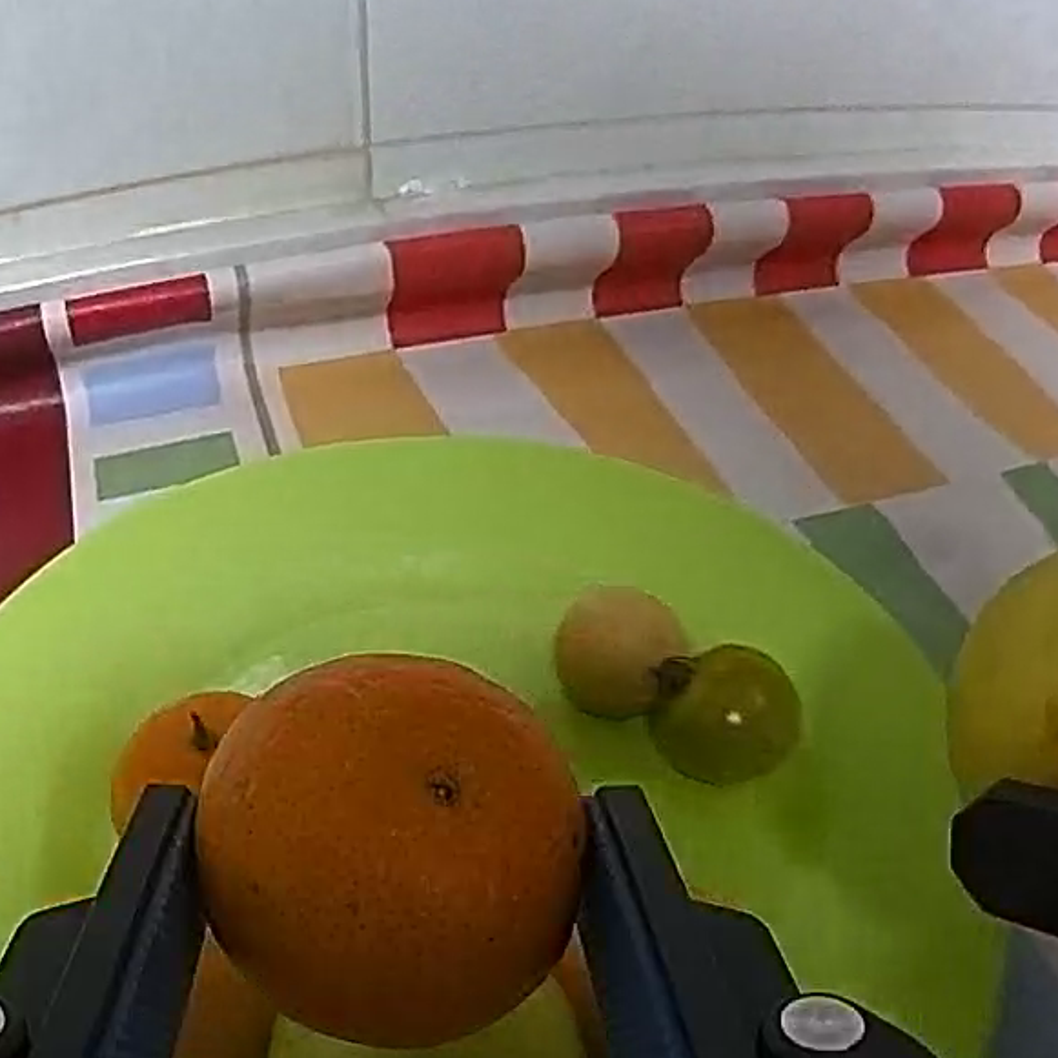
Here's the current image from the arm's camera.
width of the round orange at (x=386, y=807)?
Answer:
38 millimeters
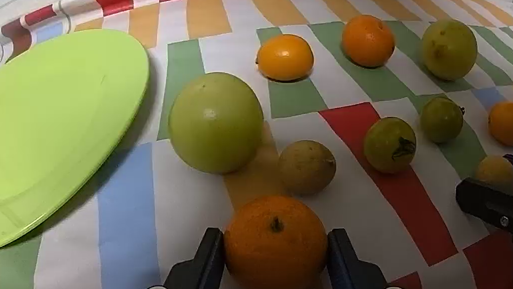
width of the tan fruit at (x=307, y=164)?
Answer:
27 millimeters
